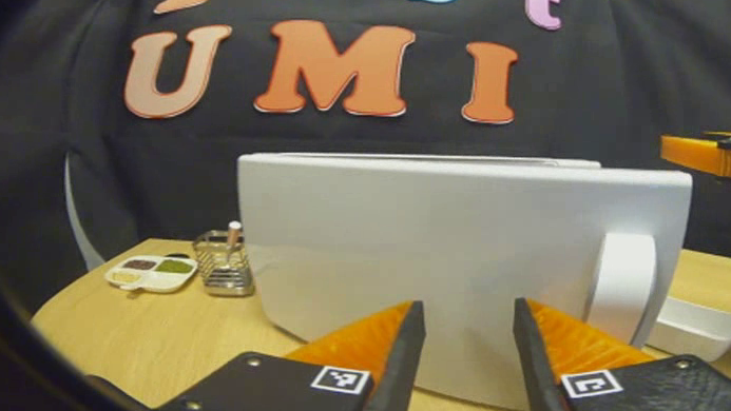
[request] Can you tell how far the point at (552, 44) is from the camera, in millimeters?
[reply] About 706 millimetres.
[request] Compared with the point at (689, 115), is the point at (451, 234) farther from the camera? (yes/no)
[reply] No.
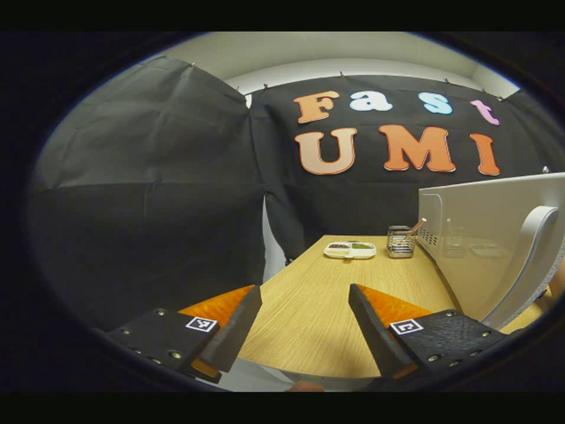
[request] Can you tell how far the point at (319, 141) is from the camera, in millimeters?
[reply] About 912 millimetres.
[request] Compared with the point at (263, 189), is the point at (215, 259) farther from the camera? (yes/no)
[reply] No.
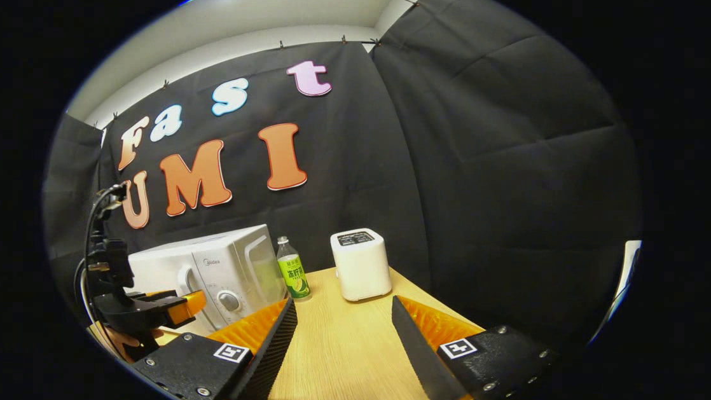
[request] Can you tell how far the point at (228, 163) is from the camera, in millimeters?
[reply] About 689 millimetres.
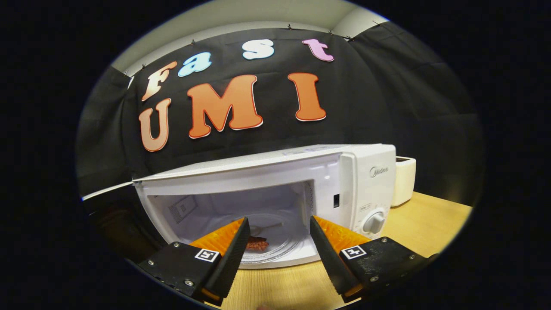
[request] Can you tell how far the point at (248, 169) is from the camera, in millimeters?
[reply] About 154 millimetres.
